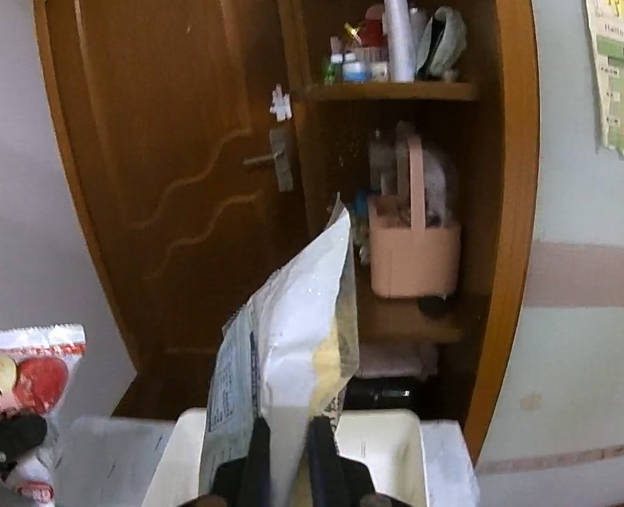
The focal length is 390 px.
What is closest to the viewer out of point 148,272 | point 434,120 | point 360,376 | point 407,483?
point 407,483

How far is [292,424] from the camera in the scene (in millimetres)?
108

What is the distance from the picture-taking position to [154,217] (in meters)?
1.288

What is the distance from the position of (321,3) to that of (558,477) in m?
1.422

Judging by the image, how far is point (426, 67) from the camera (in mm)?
617

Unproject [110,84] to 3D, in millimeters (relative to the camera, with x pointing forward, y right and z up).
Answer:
(1102, -650, 600)

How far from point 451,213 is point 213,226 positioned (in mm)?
815

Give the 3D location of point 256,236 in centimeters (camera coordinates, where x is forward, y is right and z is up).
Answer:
(127.8, -18.2, 5.8)

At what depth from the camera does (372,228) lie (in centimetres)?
73.5

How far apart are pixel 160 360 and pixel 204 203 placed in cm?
75.7

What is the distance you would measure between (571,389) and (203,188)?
1.160 m

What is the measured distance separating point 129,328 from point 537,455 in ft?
5.060

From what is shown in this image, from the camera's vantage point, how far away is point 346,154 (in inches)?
44.11

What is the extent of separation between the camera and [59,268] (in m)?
1.175

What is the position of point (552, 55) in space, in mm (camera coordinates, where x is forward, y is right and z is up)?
(412, 326, 289)

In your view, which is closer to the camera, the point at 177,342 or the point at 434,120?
the point at 434,120

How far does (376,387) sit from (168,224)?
874 mm

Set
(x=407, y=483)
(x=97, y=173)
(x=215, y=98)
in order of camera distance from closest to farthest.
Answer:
1. (x=407, y=483)
2. (x=215, y=98)
3. (x=97, y=173)

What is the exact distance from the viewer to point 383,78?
68.3 cm

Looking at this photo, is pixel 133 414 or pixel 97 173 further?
pixel 133 414

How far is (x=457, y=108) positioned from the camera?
24.82 inches

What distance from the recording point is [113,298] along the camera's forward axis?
143.9 centimetres

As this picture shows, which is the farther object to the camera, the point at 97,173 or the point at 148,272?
the point at 148,272
